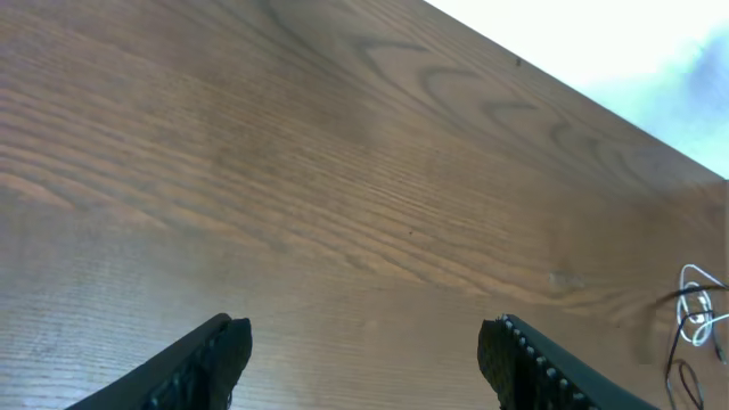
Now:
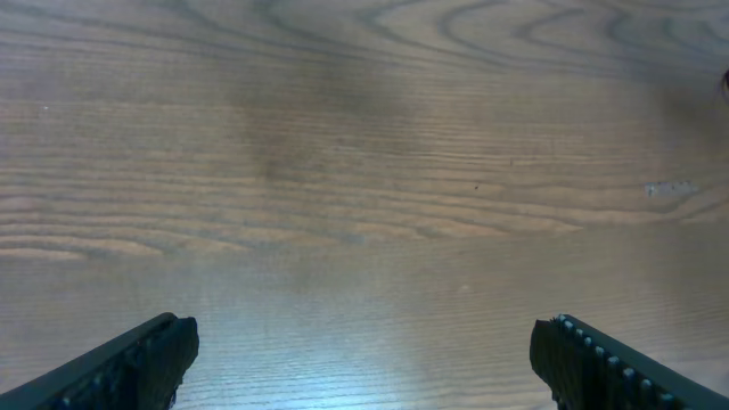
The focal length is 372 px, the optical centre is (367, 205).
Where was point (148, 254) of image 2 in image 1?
[55, 204]
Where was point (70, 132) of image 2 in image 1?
[0, 41]
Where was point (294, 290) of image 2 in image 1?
[207, 284]
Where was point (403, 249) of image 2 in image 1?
[328, 272]
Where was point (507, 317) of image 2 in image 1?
[403, 360]
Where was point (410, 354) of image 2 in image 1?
[304, 376]
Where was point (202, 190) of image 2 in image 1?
[140, 154]
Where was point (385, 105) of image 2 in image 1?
[351, 131]
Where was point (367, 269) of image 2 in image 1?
[287, 282]
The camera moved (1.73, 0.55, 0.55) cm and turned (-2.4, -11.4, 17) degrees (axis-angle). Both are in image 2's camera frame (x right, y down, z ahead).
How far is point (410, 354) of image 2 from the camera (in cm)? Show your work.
Same point in image 1: (304, 376)
Lens distortion: small
Corrected for the turn = (304, 376) rotated by (2.4, 11.4, -17) degrees = (427, 357)
Disparity in x = 427 − 410 = 17 px
Pixels from centre = 427 − 367 = 60 px
Depth = (focal length × move right − pixels from centre × move ahead) / disparity = (372 × 1.73 − 60 × 0.55) / 17 = (643.56 − 33) / 17 = 610.56 / 17 = 35.9 cm
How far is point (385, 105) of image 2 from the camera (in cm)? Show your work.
Same point in image 1: (351, 131)
Lens distortion: small
Corrected for the turn = (351, 131) rotated by (2.4, 11.4, -17) degrees = (401, 111)
Disparity in x = 401 − 385 = 16 px
Pixels from centre = 401 − 367 = 34 px
Depth = (focal length × move right − pixels from centre × move ahead) / disparity = (372 × 1.73 − 34 × 0.55) / 16 = (643.56 − 18.7) / 16 = 624.86 / 16 = 39.1 cm
